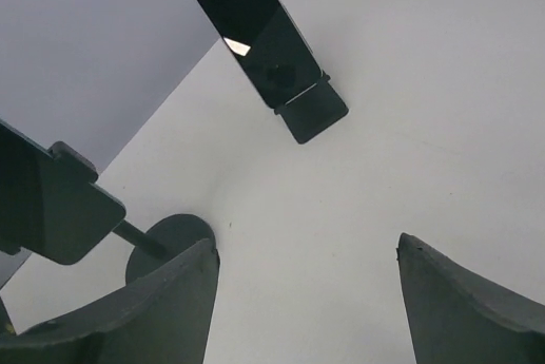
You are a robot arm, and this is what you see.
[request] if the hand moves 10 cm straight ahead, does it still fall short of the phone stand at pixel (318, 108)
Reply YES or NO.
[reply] YES
